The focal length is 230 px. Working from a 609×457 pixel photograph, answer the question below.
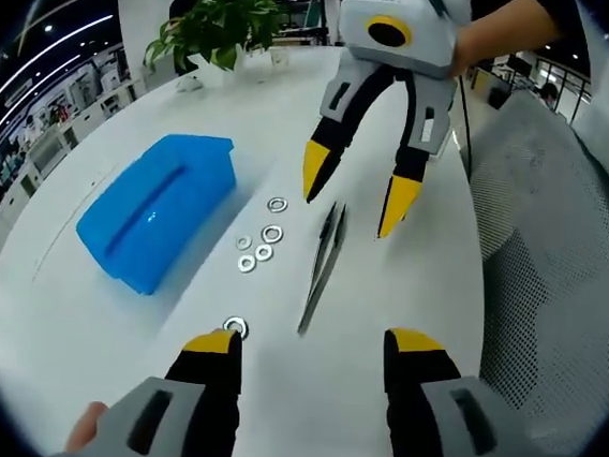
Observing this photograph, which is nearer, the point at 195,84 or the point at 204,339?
the point at 204,339

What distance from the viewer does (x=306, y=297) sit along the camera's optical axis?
0.16m

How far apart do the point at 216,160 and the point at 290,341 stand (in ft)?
0.54

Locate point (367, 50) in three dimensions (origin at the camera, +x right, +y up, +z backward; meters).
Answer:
(0.042, 0.121, -0.114)

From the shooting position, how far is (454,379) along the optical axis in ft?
0.17

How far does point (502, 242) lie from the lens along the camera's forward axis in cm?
18.8

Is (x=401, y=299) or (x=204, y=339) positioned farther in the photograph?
(x=401, y=299)

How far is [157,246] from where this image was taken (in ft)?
0.51

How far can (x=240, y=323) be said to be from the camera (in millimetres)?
146

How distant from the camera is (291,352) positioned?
133 millimetres

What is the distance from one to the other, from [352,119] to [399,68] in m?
0.06

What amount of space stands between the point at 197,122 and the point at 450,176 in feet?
1.45

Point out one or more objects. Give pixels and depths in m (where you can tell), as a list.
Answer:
- tweezers [324,255]: 0.181 m
- grey mesh chair [533,241]

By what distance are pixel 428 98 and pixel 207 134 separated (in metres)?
0.33

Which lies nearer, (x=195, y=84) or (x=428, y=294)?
(x=428, y=294)

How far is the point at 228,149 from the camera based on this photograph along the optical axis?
0.664 feet

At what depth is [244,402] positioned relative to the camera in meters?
0.11

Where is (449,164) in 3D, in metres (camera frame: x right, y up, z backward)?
(0.205, 0.091, -0.262)
